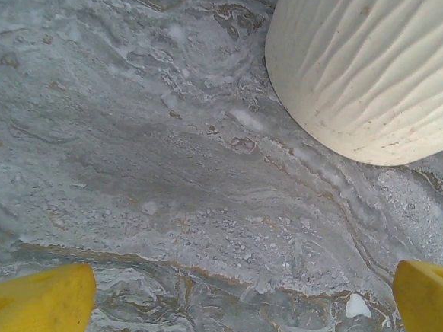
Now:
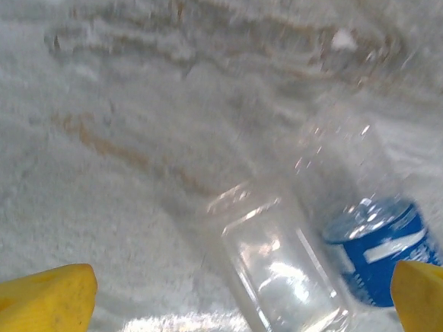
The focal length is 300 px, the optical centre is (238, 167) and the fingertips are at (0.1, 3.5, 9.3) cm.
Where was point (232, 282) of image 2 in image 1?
out of view
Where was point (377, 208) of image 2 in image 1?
out of view
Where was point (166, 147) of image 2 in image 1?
out of view
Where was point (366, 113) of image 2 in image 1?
out of view
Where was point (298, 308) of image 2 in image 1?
out of view
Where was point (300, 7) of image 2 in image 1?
[311, 274]
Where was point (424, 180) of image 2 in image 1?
out of view
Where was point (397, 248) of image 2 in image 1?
out of view
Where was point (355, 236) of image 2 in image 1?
out of view
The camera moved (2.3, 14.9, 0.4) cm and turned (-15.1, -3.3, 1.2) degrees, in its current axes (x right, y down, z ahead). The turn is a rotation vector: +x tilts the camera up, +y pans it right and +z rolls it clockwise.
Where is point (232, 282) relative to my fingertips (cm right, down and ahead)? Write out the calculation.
In image 1: out of view, so can't triangulate
Depth by eye ~ 20.8 cm
Right of the camera = (x - centre x) * depth / focal length = (232 - 238) * 20.8 / 300 = -0.4 cm
Down from the camera = (y - centre y) * depth / focal length = (282 - 167) * 20.8 / 300 = 8.0 cm
Offset = (right, down, depth) - fingertips = (-0.4, 8.0, 20.8) - (0.1, 3.5, 9.3) = (-0.5, 4.5, 11.5) cm
Between the fingers? no
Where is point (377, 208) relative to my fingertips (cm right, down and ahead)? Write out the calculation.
In image 1: out of view, so can't triangulate
Depth by eye ~ 18.2 cm
Right of the camera ~ 8.6 cm
Down from the camera ~ 2.5 cm
Offset = (right, down, depth) - fingertips = (8.6, 2.5, 18.2) - (0.1, 3.5, 9.3) = (8.5, -1.0, 8.9) cm
Between the fingers? no
